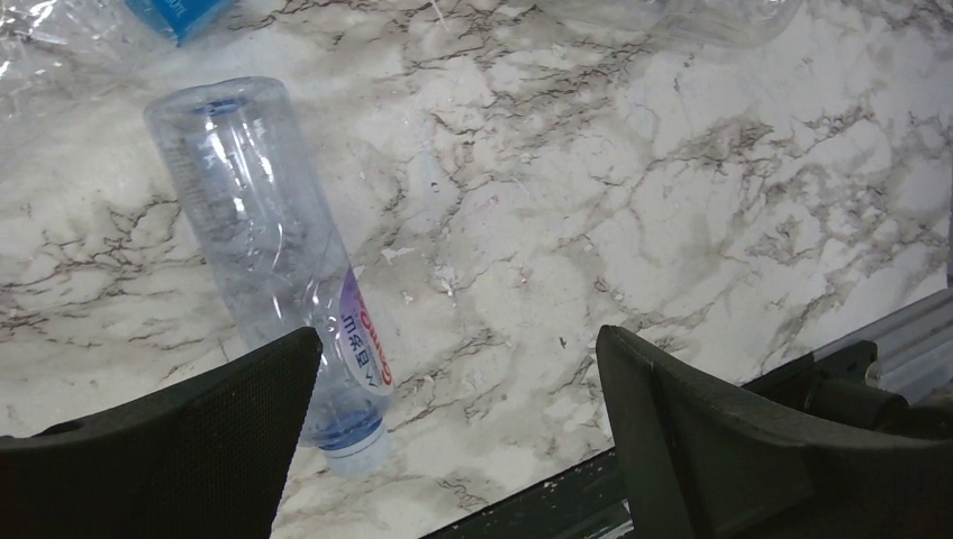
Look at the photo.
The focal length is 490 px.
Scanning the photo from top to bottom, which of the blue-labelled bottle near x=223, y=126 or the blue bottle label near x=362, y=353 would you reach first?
The blue-labelled bottle

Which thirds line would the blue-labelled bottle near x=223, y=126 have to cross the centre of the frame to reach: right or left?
Right

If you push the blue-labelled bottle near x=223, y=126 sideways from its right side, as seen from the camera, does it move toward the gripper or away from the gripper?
Away from the gripper

